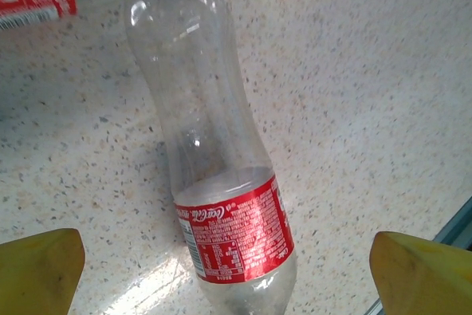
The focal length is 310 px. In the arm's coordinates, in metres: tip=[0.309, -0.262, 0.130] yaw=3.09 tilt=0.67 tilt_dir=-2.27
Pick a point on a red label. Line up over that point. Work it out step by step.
Red label: pixel (238, 237)
Spot straight below the gripper: (147, 194)
Error right in the picture: about 0.035 m
Error up in the picture: about -0.015 m
Picture right, in the arm's axes = (cos(yaw), sin(yaw)) = (cos(3.09), sin(3.09)) = (-0.999, 0.052)
Picture up, in the arm's axes = (-sin(yaw), cos(yaw)) = (-0.052, -0.999)
Move = error right * picture right + error up * picture up = 0.035 * (-0.999, 0.052) + (-0.015) * (-0.052, -0.999) = (-0.034, 0.017) m
Target = tip + move = (0.309, -0.262) + (-0.034, 0.017) = (0.275, -0.245) m
Length of the move = sqrt((-0.034)^2 + 0.017^2) = 0.038 m
Lined up before moving (within 0.02 m)? 0.038 >= 0.02, so no
